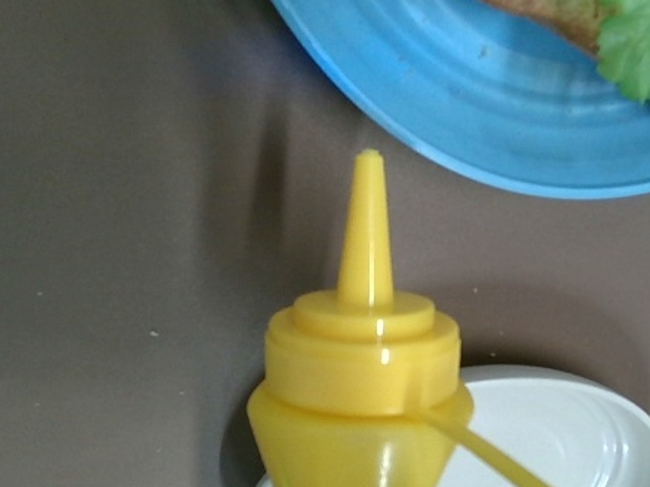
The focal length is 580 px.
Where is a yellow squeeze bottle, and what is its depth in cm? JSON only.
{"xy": [362, 354], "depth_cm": 10.6}
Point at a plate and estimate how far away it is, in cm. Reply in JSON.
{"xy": [589, 443], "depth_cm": 26.3}
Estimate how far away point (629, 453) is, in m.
0.263
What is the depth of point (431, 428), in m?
0.110
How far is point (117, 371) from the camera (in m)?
0.200
